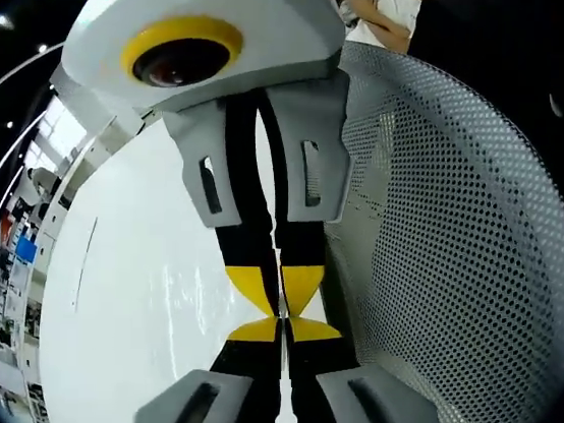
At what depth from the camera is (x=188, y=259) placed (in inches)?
10.36

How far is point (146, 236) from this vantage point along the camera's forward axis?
1.068ft

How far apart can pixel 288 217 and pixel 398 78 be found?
0.414ft

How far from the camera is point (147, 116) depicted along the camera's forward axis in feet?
11.941

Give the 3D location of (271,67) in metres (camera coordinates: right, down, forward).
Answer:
(-0.003, -0.043, 0.053)

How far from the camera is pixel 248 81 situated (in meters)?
0.063

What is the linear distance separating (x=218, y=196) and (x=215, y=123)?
3.3 centimetres

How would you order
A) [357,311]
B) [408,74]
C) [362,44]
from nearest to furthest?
[408,74] → [362,44] → [357,311]

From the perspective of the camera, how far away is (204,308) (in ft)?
0.712

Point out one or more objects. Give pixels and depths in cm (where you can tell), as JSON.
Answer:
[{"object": "clear resealable bag", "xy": [187, 290]}, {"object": "grey perforated mesh shell", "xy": [457, 257]}, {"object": "white table", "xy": [121, 278], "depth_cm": 29.2}]

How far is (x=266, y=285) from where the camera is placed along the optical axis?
0.368 feet

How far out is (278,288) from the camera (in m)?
0.121

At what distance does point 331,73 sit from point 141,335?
34.6 cm

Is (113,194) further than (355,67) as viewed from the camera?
Yes

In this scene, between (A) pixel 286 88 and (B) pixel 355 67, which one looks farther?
(B) pixel 355 67

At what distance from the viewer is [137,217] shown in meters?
0.371

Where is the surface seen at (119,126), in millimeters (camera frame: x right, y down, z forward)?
(-2773, -1487, 2711)

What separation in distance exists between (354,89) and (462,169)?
11.8 cm
